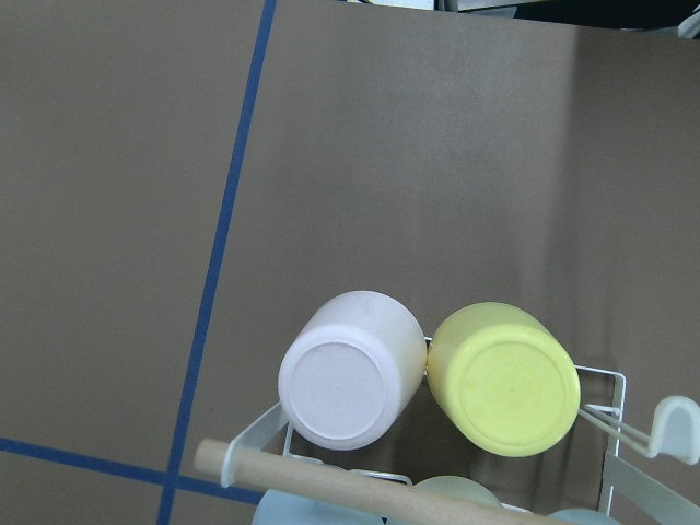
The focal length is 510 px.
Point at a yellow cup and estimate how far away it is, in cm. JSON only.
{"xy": [501, 376], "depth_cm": 22.0}
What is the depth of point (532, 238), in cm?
38.4
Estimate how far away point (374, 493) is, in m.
0.207
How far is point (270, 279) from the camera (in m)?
0.396
